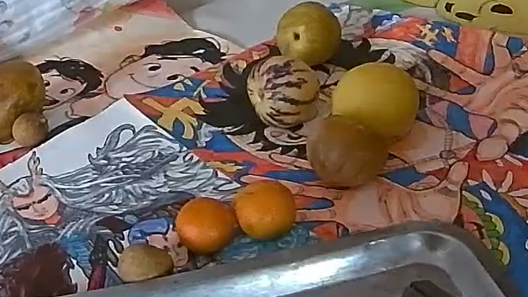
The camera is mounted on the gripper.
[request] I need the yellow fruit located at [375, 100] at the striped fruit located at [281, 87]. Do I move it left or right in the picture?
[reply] Left.
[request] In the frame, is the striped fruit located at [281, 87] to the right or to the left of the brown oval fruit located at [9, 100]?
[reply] Right.
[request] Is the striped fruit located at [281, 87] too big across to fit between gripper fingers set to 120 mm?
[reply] No.
